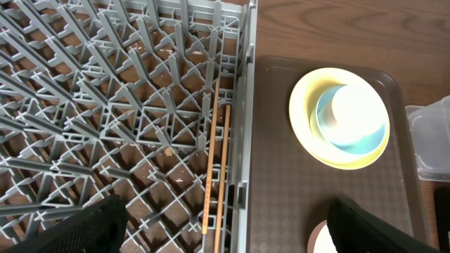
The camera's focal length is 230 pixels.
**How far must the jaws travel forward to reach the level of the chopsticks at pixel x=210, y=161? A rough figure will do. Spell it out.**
Eight inches.

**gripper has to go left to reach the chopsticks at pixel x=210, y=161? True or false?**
True.

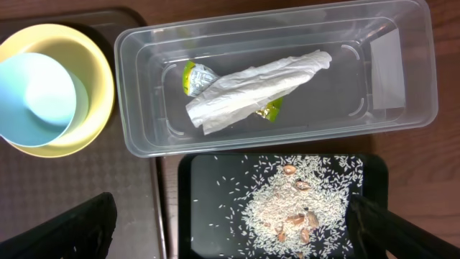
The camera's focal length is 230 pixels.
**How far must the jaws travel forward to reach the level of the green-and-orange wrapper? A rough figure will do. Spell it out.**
Nine inches.

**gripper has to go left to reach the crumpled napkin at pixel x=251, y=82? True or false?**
False.

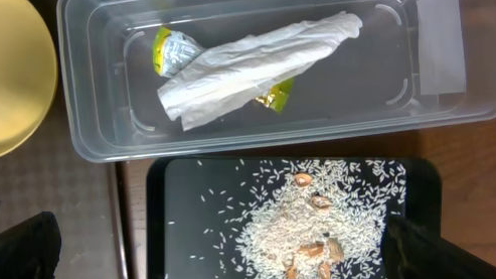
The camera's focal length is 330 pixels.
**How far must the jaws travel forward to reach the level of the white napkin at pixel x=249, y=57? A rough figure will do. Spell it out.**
Nine inches.

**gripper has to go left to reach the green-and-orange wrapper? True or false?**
True.

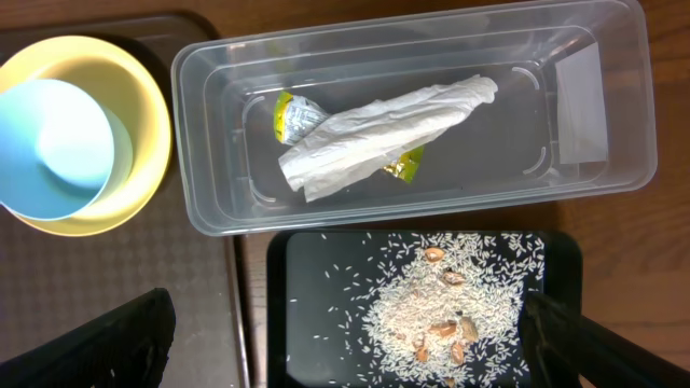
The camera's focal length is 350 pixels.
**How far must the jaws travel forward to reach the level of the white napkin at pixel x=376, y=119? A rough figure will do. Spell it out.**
Nine inches.

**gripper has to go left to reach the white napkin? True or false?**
False.

